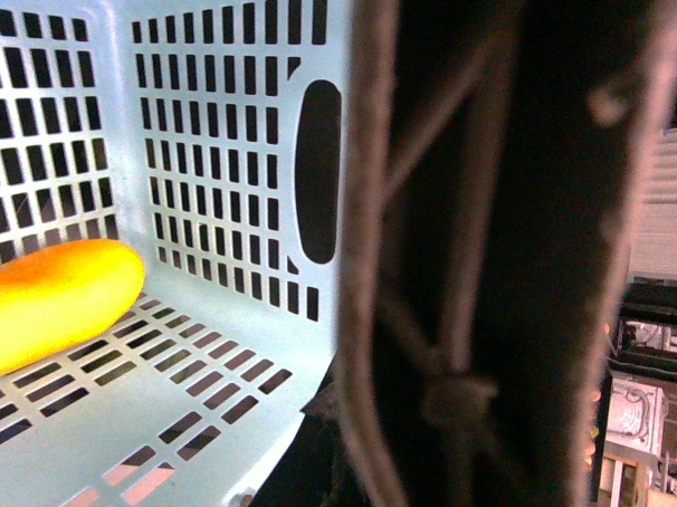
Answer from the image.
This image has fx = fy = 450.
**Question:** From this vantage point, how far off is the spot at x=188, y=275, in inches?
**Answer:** 12.6 inches from the camera.

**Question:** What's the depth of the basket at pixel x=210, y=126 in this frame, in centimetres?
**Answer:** Close to 26.4 centimetres.

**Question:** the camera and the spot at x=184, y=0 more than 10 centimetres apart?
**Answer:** yes

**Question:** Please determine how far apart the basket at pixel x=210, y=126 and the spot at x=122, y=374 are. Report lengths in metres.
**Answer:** Roughly 0.155 metres.

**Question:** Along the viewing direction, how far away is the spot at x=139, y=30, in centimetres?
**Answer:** The camera is 26.2 centimetres from the spot at x=139, y=30.

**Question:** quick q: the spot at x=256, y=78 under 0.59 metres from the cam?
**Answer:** yes

